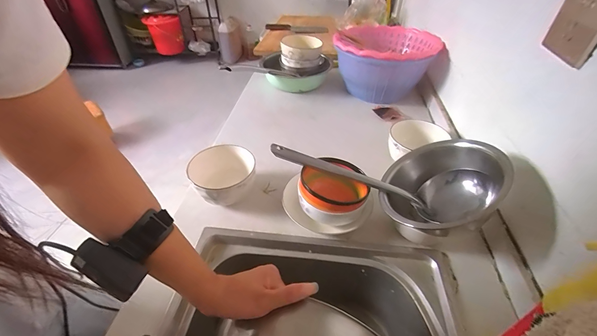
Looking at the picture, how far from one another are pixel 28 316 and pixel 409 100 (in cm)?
96.3

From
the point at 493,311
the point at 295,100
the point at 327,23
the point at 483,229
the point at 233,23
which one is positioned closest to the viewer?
the point at 493,311

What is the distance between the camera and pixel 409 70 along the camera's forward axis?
754mm

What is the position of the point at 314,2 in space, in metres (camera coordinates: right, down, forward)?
(0.116, -1.182, 2.054)

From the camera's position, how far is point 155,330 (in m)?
0.411

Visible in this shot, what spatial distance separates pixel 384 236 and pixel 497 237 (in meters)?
0.186

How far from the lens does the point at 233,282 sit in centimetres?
34.3

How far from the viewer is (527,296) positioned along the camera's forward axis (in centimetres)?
41.9

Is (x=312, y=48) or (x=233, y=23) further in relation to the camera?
(x=233, y=23)

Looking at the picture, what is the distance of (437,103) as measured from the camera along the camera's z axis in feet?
2.621

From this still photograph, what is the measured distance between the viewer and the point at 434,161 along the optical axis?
1.720 ft

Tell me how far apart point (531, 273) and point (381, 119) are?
19.66 inches

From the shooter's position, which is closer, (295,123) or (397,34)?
(295,123)

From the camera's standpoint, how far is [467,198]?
460 millimetres

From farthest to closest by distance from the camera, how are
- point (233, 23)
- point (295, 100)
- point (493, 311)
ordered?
point (233, 23)
point (295, 100)
point (493, 311)

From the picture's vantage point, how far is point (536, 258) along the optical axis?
1.366 ft

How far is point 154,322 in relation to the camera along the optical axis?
0.416 m

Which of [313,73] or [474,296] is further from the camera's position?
[313,73]

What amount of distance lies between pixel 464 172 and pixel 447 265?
0.158 meters

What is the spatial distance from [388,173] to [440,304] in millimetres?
222

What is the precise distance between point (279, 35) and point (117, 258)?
122.4 cm

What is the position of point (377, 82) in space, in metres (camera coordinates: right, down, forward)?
(0.226, -0.245, 0.826)

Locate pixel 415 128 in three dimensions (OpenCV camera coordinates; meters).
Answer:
(0.274, -0.094, 0.675)
